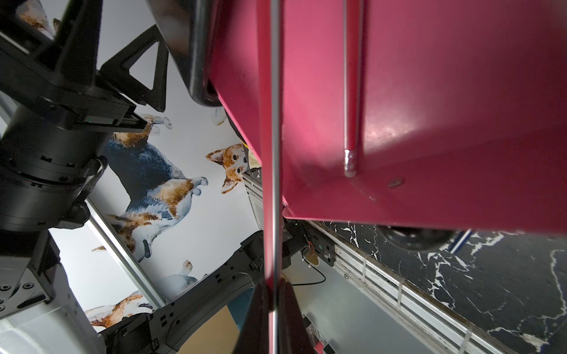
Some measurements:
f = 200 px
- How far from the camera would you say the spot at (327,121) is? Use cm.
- Close to 11.7cm.
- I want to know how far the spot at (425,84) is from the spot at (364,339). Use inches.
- About 22.2in, straight-line.
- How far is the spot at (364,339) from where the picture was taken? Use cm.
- Depth: 46.2cm.
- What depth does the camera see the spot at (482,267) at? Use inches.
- Maybe 7.8in.
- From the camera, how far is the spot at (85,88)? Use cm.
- I'd say 13.3cm.
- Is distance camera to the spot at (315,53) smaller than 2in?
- no
